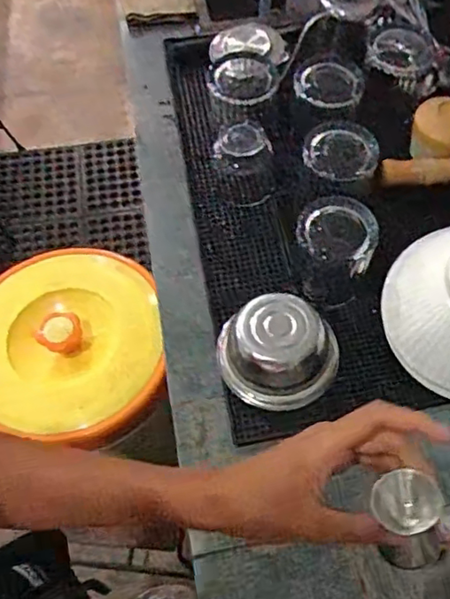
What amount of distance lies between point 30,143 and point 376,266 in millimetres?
2007

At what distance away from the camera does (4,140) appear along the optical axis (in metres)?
2.079

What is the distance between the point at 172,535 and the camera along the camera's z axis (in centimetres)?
54.5

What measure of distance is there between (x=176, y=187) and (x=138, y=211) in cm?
125.6

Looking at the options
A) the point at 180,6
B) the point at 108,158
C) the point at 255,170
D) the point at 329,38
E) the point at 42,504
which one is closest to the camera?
the point at 42,504

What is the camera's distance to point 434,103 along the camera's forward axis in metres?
0.723

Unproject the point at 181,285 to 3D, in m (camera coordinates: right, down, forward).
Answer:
(-0.050, -0.015, 0.681)

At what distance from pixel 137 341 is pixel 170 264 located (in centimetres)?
16.6

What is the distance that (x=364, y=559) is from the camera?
0.509 metres

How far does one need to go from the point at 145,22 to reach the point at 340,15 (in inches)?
11.70

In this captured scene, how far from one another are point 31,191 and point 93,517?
6.033 feet

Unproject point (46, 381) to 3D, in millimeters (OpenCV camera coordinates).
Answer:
(-244, 115, 814)

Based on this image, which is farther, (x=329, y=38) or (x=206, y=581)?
(x=329, y=38)

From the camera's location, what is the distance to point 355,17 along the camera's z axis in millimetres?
779

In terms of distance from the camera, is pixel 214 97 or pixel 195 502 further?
pixel 214 97

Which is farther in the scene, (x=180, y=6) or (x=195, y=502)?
(x=180, y=6)

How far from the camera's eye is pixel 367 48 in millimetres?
741

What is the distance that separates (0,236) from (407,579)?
6.081 feet

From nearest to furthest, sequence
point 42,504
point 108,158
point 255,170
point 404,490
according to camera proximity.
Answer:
point 404,490 < point 42,504 < point 255,170 < point 108,158

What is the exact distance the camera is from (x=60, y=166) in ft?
6.918

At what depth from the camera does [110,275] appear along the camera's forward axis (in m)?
0.880

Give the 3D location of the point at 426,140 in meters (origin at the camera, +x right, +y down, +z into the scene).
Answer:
(0.250, -0.196, 0.714)

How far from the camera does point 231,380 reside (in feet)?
1.949
